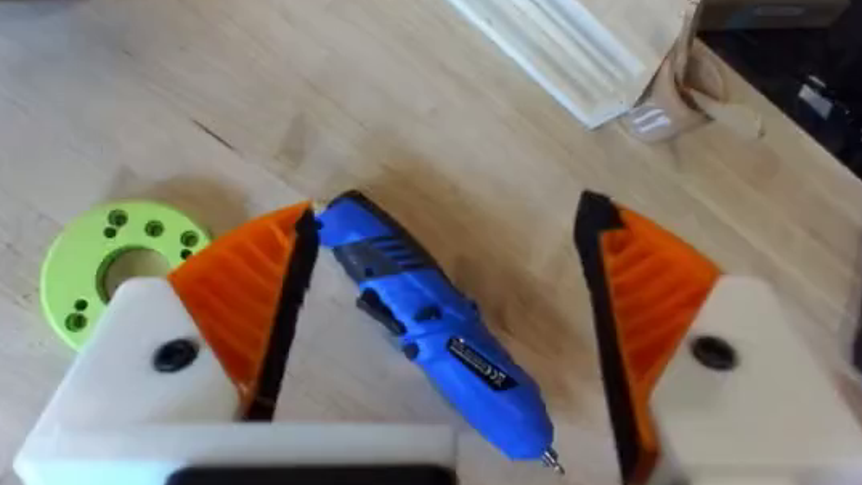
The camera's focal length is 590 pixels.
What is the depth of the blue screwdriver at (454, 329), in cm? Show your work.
Actual span ≈ 4.7 cm
Endpoints: (418, 364), (477, 308)
Span in the image = √((477 - 418)² + (364 - 308)²) = 81 px
Depth = focal length × actual span / span in the image = 590 × 4.7 / 81 = 34.2 cm
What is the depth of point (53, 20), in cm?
36.0
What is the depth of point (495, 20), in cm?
45.9
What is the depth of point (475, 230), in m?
0.423
